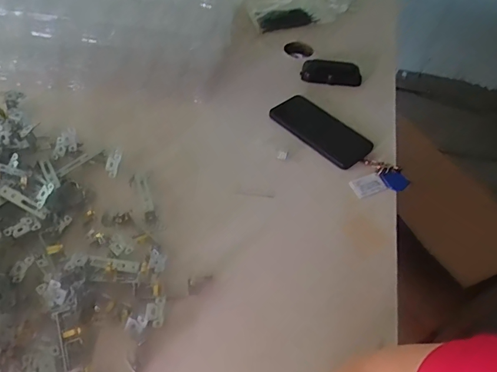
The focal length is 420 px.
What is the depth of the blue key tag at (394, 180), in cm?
60.2
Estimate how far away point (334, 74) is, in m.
0.739
